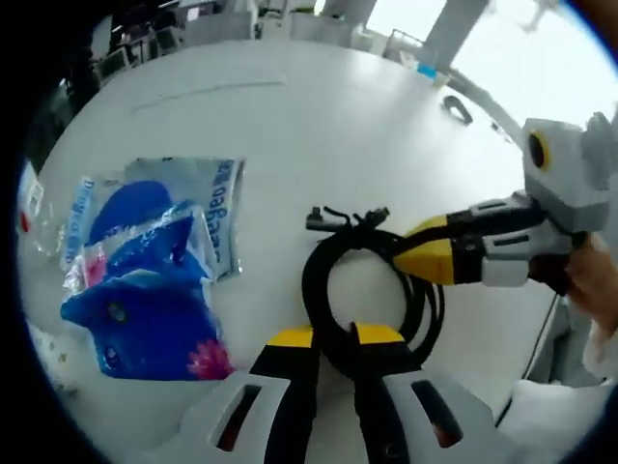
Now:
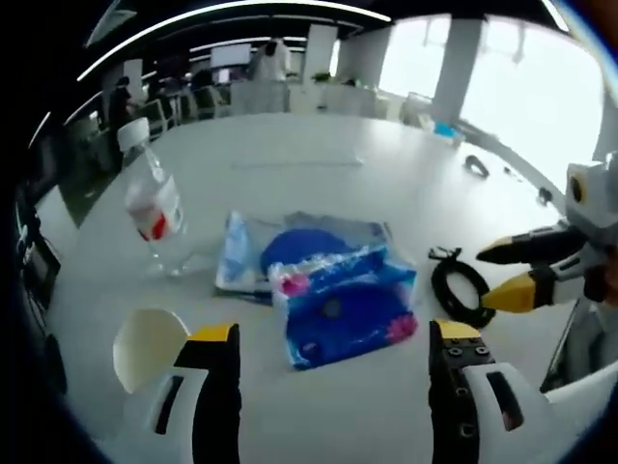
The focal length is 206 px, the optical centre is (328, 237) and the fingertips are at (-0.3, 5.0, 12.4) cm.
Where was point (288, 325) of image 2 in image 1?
[86, 325]
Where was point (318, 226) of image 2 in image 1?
[152, 176]
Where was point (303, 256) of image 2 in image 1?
[107, 230]
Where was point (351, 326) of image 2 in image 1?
[147, 343]
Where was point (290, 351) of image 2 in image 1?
[96, 354]
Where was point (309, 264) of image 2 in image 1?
[111, 241]
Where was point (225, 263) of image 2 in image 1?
[67, 242]
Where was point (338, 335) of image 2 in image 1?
[131, 350]
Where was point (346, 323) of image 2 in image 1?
[140, 337]
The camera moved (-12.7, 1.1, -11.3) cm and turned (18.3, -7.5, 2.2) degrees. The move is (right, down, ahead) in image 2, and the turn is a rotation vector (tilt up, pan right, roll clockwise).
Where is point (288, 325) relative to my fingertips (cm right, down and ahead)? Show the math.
Match in image 1: (86, 325)
Lens distortion: too large to triangulate
Estimated depth ~ 16.4 cm
Right of the camera ~ -3.4 cm
Down from the camera ~ 7.6 cm
From the fingertips = (right, down, depth) - fingertips = (-3.4, 7.6, 16.4) - (-0.3, 5.0, 12.4) = (-3.1, 2.6, 4.0) cm
If I closed now, would that point be between the fingertips? no
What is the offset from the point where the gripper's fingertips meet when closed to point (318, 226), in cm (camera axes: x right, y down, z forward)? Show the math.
Match in image 1: (152, 176)
Lens distortion: too large to triangulate
Estimated depth ~ 26.8 cm
Right of the camera = (x - centre x) * depth / focal length = (318 - 328) * 26.8 / 206 = -1.3 cm
Down from the camera = (y - centre y) * depth / focal length = (226 - 237) * 26.8 / 206 = -1.4 cm
From the fingertips = (right, down, depth) - fingertips = (-1.3, -1.4, 26.8) - (-0.3, 5.0, 12.4) = (-1.0, -6.4, 14.4) cm
If I closed now, would that point be between the fingertips? no
